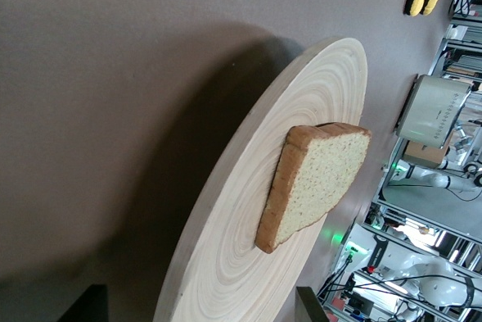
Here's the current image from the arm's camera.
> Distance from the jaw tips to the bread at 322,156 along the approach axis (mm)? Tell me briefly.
110 mm along the approach axis.
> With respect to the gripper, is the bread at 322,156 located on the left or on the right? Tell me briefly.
Right!
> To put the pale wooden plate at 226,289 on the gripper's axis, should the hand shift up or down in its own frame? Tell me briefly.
Move down.
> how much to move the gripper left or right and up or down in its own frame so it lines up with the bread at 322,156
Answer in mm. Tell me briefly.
Move the gripper 95 mm right and 66 mm up.
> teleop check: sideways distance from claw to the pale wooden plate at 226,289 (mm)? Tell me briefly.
Around 13 mm right.
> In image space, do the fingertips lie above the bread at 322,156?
No.
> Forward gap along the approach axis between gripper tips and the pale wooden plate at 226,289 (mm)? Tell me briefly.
96 mm in the pointing direction.
